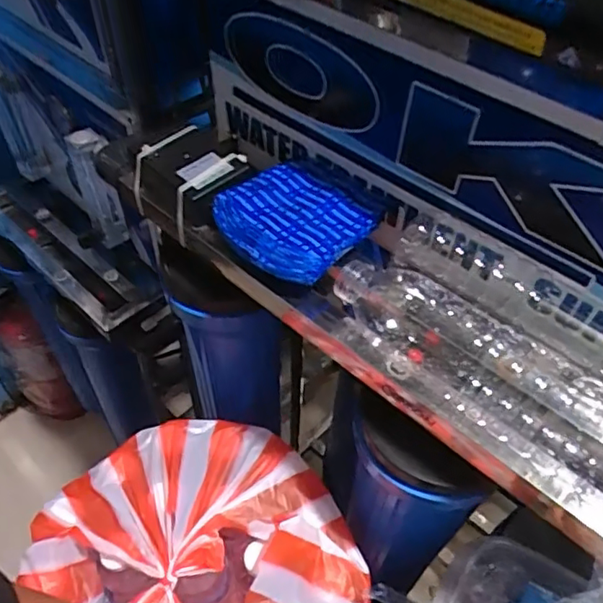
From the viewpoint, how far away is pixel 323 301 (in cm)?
43.5

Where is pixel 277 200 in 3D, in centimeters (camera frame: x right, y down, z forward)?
(-1.9, -8.1, 45.0)

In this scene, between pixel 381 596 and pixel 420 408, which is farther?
pixel 381 596

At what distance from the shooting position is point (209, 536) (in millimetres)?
498

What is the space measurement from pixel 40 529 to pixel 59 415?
102.2cm

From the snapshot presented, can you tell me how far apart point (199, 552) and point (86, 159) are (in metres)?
0.507

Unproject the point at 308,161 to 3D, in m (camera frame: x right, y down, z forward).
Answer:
(0.006, -0.123, 0.494)

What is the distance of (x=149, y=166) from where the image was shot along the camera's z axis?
1.550ft

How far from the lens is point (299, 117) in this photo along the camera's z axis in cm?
50.9

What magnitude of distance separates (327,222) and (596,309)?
197mm

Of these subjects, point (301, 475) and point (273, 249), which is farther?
point (301, 475)

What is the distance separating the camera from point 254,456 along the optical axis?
0.569 m

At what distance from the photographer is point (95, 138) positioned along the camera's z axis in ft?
2.337

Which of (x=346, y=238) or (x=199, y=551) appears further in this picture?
(x=199, y=551)

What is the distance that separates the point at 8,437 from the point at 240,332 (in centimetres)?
128.6

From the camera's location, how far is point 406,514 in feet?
1.732

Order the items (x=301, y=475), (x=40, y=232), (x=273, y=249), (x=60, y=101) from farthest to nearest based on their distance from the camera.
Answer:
(x=40, y=232), (x=60, y=101), (x=301, y=475), (x=273, y=249)

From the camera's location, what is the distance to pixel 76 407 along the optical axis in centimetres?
142.3

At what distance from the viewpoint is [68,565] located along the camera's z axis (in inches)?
20.39

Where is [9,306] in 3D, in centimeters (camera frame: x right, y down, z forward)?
(-61.2, 1.0, 118.0)

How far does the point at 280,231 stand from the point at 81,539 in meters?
0.342

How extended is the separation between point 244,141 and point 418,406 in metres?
0.311

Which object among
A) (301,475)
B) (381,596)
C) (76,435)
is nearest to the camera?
(381,596)
